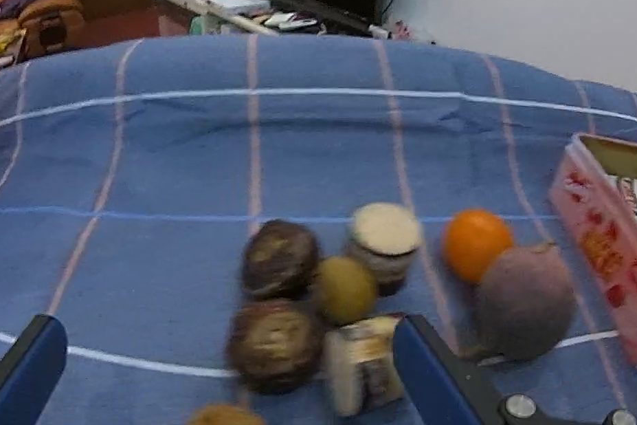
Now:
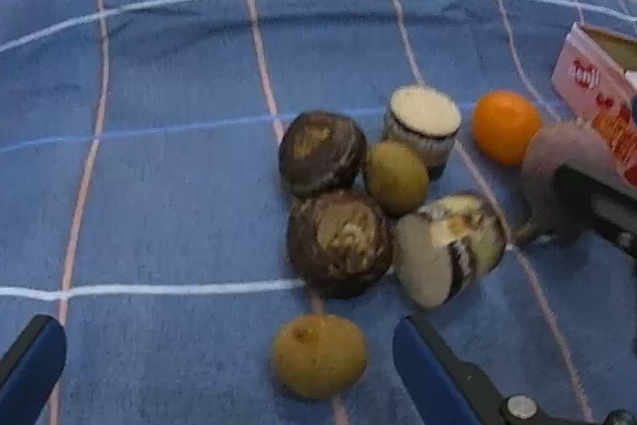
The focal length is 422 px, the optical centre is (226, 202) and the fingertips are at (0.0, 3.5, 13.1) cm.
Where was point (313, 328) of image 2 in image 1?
[216, 417]
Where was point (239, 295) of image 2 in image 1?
[177, 375]
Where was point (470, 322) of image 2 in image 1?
out of view
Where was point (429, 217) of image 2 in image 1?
[349, 336]
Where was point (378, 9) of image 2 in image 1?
[375, 118]
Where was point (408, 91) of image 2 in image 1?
[373, 208]
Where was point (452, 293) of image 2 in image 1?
[364, 407]
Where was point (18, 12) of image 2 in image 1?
[49, 83]
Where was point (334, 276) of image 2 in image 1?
[256, 375]
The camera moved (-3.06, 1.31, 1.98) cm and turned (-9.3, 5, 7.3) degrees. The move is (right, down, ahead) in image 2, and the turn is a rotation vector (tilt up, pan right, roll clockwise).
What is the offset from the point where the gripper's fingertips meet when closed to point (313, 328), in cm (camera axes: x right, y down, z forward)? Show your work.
In image 1: (216, 417)
Lens distortion: noticeable, but triangulation still works here
Without the rotation = (216, 417) rotated by (9.3, -5, -7.3) degrees = (202, 339)
Parallax in x = 202 - 313 = -111 px
Pixels from centre = 202 - 226 = -24 px
Depth = (focal length × move right - pixels from centre × move ahead) / parallax = (422 × (-3.06) - (-24) × 1.98) / (-111) = (-1291.32 - (-47.52)) / (-111) = -1243.8 / (-111) = 11.2 cm
Right of the camera ≈ 2.4 cm
Down from the camera ≈ 3.5 cm
From the fingertips = (right, down, depth) - fingertips = (2.4, 3.5, 11.2) - (0.0, 3.5, 13.1) = (2.4, 0.0, -1.9) cm
Between the fingers? maybe
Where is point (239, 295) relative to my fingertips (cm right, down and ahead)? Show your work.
In image 1: (177, 375)
Lens distortion: small
Without the rotation = (177, 375) rotated by (9.3, -5, -7.3) degrees = (160, 308)
Parallax in x = 160 - 239 = -79 px
Pixels from centre = 160 - 226 = -66 px
Depth = (focal length × move right - pixels from centre × move ahead) / parallax = (422 × (-3.06) - (-66) × 1.98) / (-79) = (-1291.32 - (-130.68)) / (-79) = -1160.64 / (-79) = 14.7 cm
Right of the camera = (x - centre x) × depth / focal length = (239 - 226) × 14.7 / 422 = 0.5 cm
Down from the camera = (y - centre y) × depth / focal length = (295 - 202) × 14.7 / 422 = 3.2 cm
From the fingertips = (right, down, depth) - fingertips = (0.5, 3.2, 14.7) - (0.0, 3.5, 13.1) = (0.5, -0.3, 1.6) cm
Between the fingers? no
